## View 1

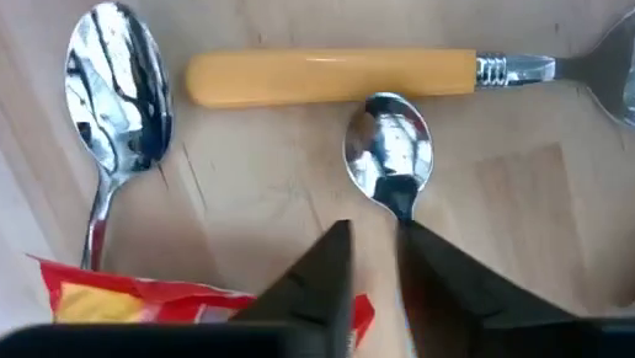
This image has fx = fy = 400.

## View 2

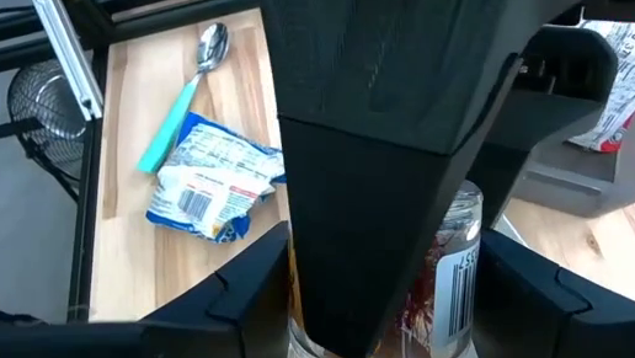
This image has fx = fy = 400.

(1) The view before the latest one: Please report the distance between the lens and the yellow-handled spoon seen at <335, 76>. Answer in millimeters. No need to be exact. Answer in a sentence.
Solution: The distance between the camera and the yellow-handled spoon seen at <335, 76> comes out to 130 millimetres.
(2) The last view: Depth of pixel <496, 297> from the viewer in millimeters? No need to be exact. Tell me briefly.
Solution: The scene depth at pixel <496, 297> is 77 millimetres.
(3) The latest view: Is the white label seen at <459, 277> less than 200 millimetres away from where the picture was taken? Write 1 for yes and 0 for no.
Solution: 1
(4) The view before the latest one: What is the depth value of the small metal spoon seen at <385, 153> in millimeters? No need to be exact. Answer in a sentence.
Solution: The small metal spoon seen at <385, 153> sits 121 millimetres from the camera.
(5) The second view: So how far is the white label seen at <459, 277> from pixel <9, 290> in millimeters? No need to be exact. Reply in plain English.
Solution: Straight-line distance, the white label seen at <459, 277> to pixel <9, 290>: 1677 millimetres.
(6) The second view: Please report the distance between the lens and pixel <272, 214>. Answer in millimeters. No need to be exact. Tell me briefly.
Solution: The z-distance from the camera to pixel <272, 214> is 380 millimetres.
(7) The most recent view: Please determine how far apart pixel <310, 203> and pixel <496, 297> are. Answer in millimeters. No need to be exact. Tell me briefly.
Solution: Going straight from pixel <310, 203> to pixel <496, 297> covers 44 millimetres.
